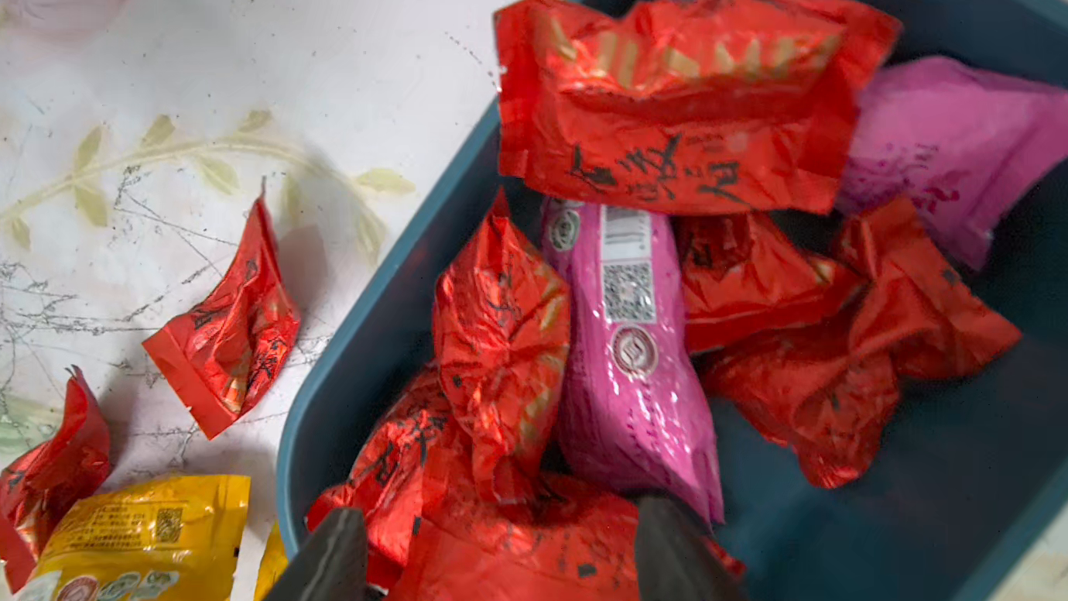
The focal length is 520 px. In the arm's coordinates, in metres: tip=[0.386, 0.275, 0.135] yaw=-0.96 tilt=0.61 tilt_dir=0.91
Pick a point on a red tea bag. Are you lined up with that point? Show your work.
Red tea bag: pixel (515, 588)
Where the gripper would land, going straight down: (531, 463)
Offset right in the image: about -0.003 m
Offset up in the image: about -0.026 m
Image right, in the arm's axes = (cos(yaw), sin(yaw)) = (cos(-0.96), sin(-0.96)) = (0.574, -0.819)
Image up, in the arm's axes = (-sin(yaw), cos(yaw)) = (0.819, 0.574)
Move = offset right * image right + offset up * image up = -0.003 * (0.574, -0.819) + (-0.026) * (0.819, 0.574) = (-0.023, -0.012) m
Target = tip + move = (0.386, 0.275) + (-0.023, -0.012) = (0.363, 0.263) m
Distance to move = sqrt((-0.023)^2 + (-0.012)^2) = 0.026 m
Lined up (within 0.02 m)? 0.026 >= 0.02, so no
